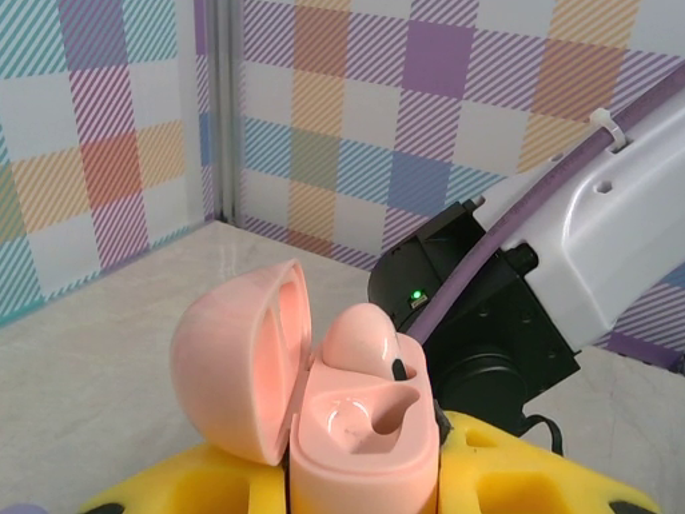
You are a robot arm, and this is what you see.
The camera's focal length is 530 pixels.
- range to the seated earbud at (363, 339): 0.085 m
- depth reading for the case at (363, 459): 0.067 m
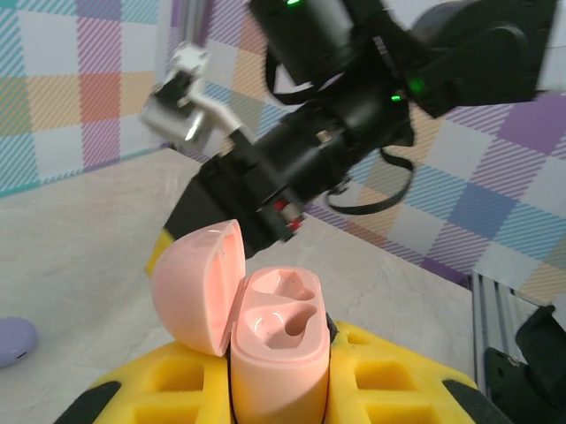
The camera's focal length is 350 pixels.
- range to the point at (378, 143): 0.234 m
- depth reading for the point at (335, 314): 0.488 m
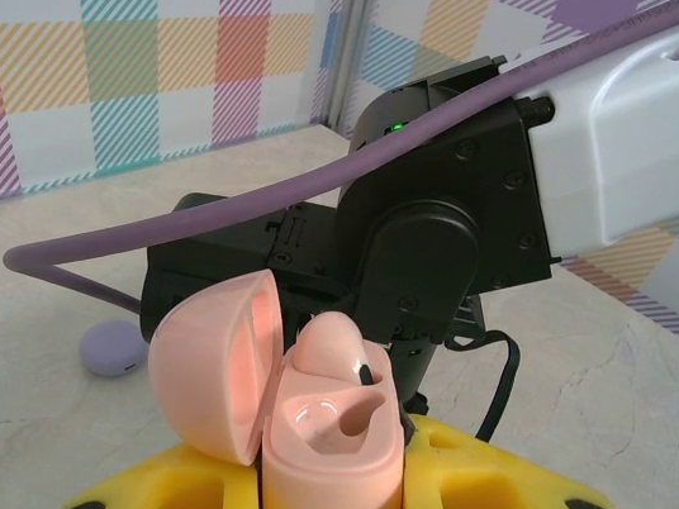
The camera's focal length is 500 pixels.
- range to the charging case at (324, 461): 0.063 m
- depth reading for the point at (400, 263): 0.149 m
